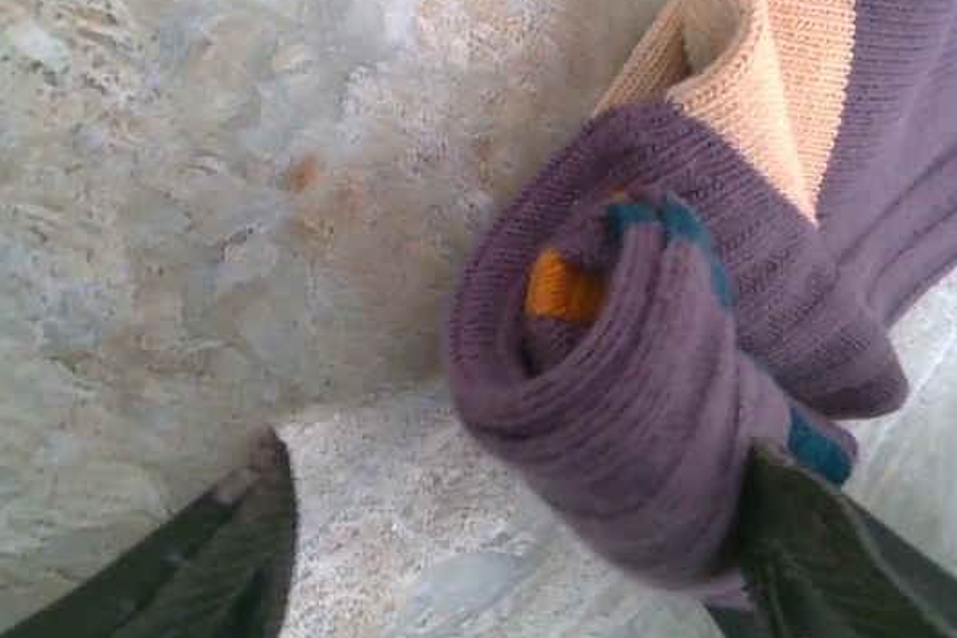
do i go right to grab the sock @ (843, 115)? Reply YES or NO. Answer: YES
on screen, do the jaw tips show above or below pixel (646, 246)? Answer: Below.
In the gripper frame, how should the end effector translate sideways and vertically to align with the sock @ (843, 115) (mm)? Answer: Right by 52 millimeters and up by 39 millimeters.
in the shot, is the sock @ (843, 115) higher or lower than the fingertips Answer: Higher.
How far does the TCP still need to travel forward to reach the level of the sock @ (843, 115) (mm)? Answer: Approx. 38 millimeters.
